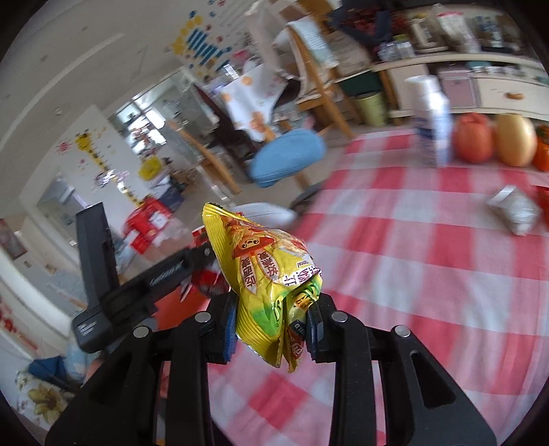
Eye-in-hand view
Depth of the surface at (427, 175) from the viewer (millimetres)? A rough figure will do. Reply in plain English. -> From the lens, the surface at (427, 175) is about 245mm away.
Depth of the surface at (334, 212) from the viewer (millimetres)? A rough figure will do. Reply in plain English. -> From the lens, the surface at (334, 212) is about 315mm away.
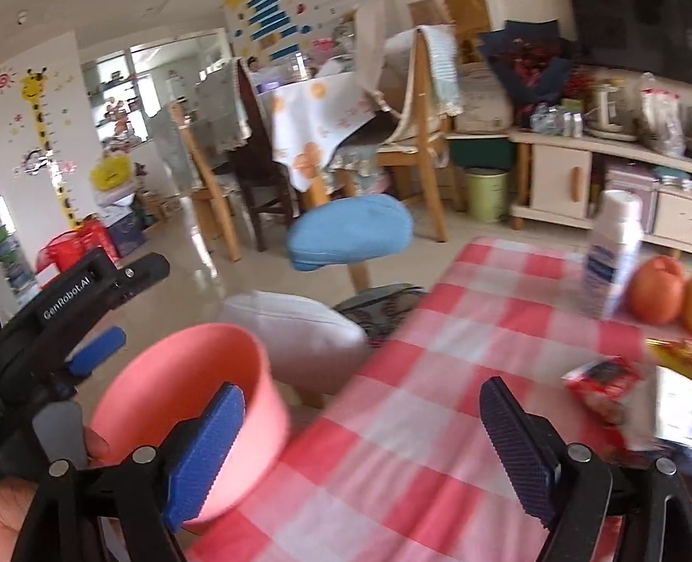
Depth of the surface at (613, 275) from the viewer (millimetres)? A rough figure will do. Reply in plain English. -> From the lens, the surface at (613, 275) is about 259mm away.
Depth of the surface at (259, 92) from the viewer (millimetres)? A rough figure will do. Reply in plain English. -> From the lens, the surface at (259, 92) is about 1159mm away.
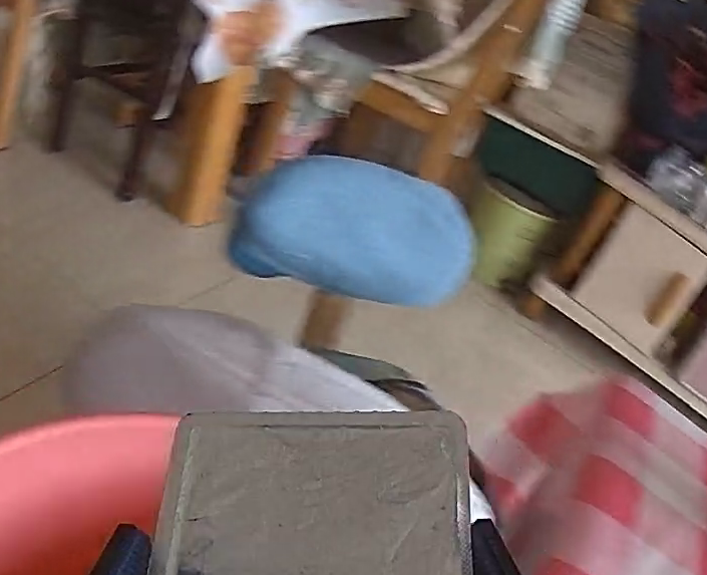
Depth of the surface at (71, 93) from the viewer (millimetres)? A rough figure will do. Reply in plain English. -> From the lens, the surface at (71, 93) is about 1408mm away.
Depth of the surface at (48, 528) from the viewer (millimetres)? A rough figure will do. Reply in plain English. -> From the lens, the surface at (48, 528) is about 193mm away.
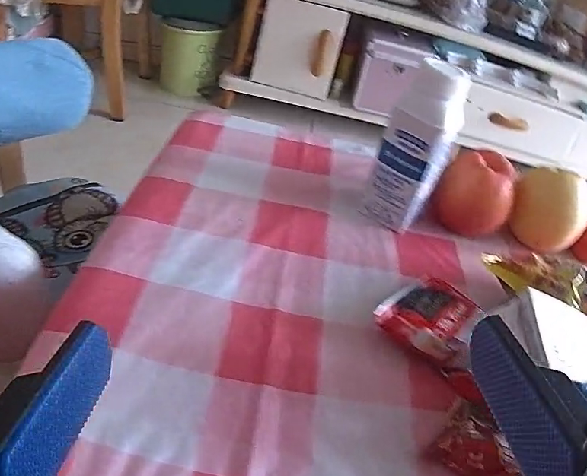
Depth of the surface at (390, 5) from the viewer (millimetres)? A rough figure will do. Reply in plain English. -> From the lens, the surface at (390, 5) is about 1253mm away.
Depth of the surface at (520, 96) from the viewer (millimetres)? A rough figure will do. Reply in plain English. -> From the lens, the surface at (520, 96) is about 1325mm away.
